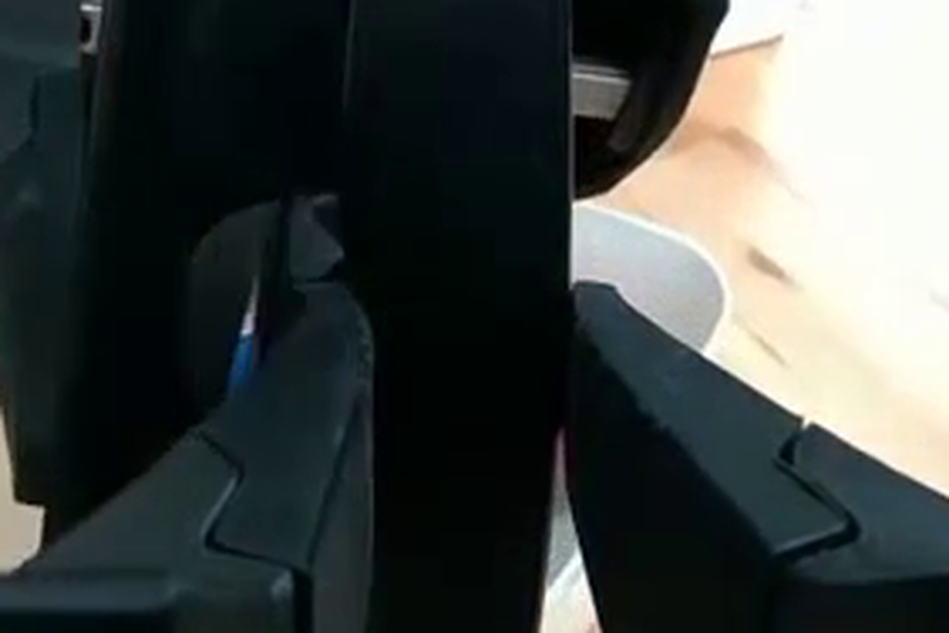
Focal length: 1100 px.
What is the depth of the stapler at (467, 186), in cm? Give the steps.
True size ≈ 2.1 cm
Edge pixels: (344, 186), (573, 186)
Size in pixels = 573 - 344 = 229 px
Depth = focal length × true size / size in pixels = 1100 × 2.1 / 229 = 10.1 cm
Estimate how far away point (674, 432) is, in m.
0.074
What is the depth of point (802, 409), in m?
0.352
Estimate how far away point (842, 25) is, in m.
0.519
